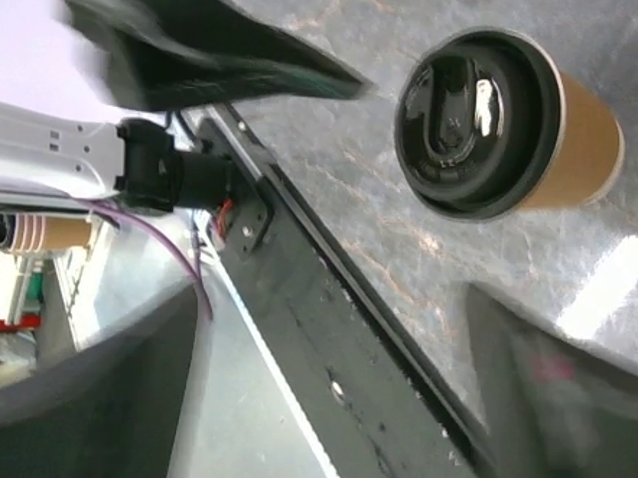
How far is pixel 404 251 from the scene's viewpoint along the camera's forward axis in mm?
422

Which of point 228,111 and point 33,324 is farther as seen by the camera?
point 33,324

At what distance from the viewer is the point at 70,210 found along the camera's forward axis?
0.93 m

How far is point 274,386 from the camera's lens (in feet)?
1.78

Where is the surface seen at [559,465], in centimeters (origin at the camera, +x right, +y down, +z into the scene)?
(3.4, 3.2, 7.8)

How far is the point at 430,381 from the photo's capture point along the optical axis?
399 mm

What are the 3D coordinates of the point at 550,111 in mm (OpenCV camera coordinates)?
(97, -53, 231)

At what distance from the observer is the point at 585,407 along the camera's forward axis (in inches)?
2.78

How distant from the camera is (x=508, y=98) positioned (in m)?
0.23

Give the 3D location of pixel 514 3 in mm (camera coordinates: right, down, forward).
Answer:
(127, -153, 355)

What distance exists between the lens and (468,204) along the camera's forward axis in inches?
9.97

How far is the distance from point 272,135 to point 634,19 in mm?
357

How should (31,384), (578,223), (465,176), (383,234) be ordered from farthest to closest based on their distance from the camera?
(383,234) → (578,223) → (465,176) → (31,384)

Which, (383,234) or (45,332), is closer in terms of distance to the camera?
(383,234)

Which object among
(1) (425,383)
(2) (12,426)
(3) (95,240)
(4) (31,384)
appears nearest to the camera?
(2) (12,426)

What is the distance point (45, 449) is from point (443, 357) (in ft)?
1.14

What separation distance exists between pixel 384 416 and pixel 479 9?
0.990 feet

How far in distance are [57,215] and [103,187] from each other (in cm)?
49.6

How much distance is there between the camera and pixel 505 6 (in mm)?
359

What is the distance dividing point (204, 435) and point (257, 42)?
22.35 inches

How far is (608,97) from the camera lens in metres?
0.30

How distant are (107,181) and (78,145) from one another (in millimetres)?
39

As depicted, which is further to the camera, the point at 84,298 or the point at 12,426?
the point at 84,298
